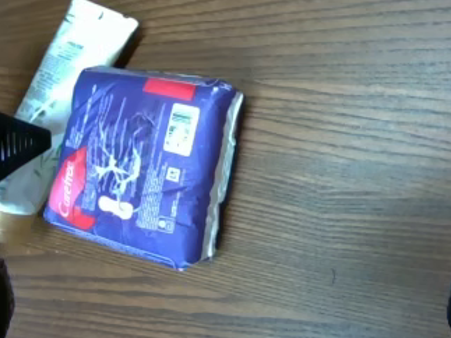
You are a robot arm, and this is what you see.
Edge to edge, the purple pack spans 12.4 centimeters.
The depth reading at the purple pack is 30.5 centimeters.
